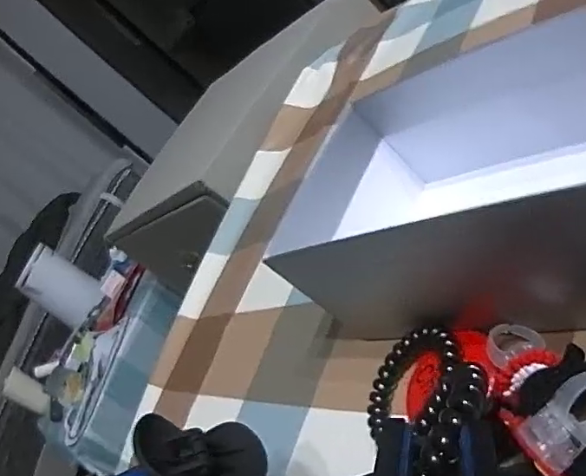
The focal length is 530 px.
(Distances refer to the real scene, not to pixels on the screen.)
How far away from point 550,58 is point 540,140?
0.046 meters

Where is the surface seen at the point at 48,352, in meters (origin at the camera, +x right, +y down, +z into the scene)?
(-0.754, 0.310, 1.473)

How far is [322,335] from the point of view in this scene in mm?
272

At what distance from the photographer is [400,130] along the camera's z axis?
25.8 centimetres

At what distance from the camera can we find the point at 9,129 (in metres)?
3.000

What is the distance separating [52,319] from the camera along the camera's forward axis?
60.72 inches

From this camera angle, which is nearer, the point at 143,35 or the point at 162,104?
the point at 143,35

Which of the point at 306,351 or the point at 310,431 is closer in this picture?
the point at 310,431

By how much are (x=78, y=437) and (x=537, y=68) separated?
2.943 ft

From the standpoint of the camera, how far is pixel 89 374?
3.095 ft

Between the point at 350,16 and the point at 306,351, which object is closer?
the point at 306,351

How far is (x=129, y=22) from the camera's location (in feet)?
8.182

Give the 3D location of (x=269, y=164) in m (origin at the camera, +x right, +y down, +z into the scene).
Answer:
(-0.025, -0.071, 0.517)

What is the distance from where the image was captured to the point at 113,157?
335.8 centimetres

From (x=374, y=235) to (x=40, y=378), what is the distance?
4.066ft

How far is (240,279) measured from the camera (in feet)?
1.326

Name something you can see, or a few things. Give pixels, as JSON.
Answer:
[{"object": "black bead bracelet", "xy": [423, 387]}]

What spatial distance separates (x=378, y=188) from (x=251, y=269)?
6.30 inches
